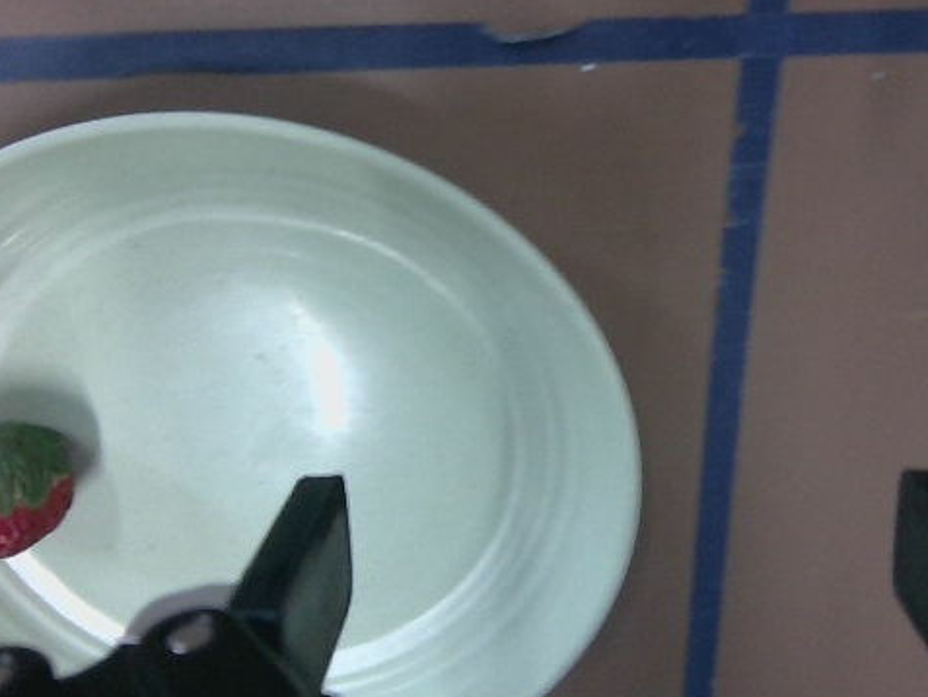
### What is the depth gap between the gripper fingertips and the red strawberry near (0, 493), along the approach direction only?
4.4 cm

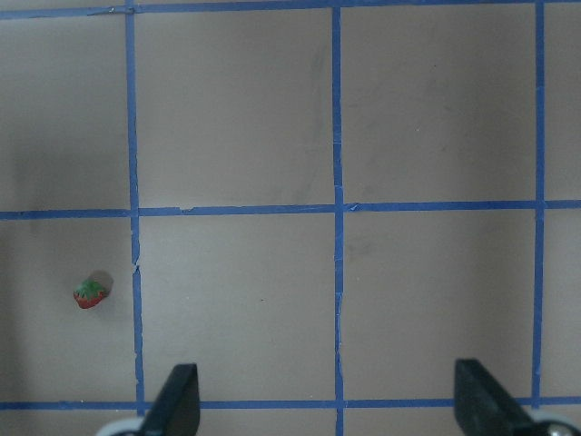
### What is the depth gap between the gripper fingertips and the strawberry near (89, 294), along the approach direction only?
31.5 cm

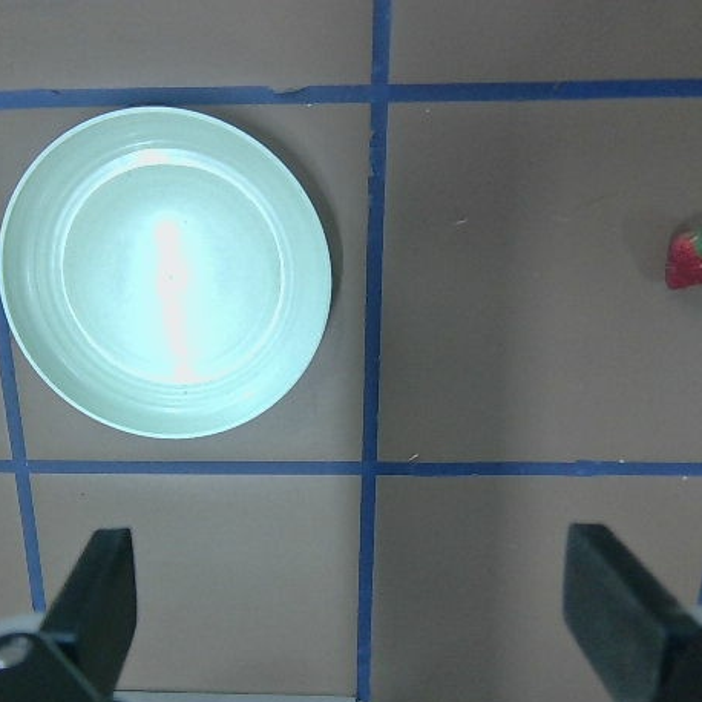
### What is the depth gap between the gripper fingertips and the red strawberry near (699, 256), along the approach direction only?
26.6 cm

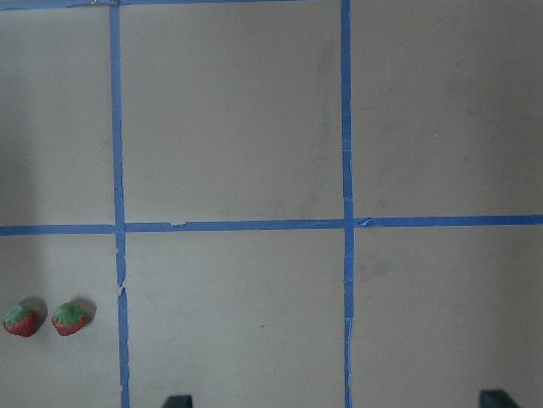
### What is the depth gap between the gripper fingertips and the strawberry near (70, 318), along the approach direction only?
31.4 cm

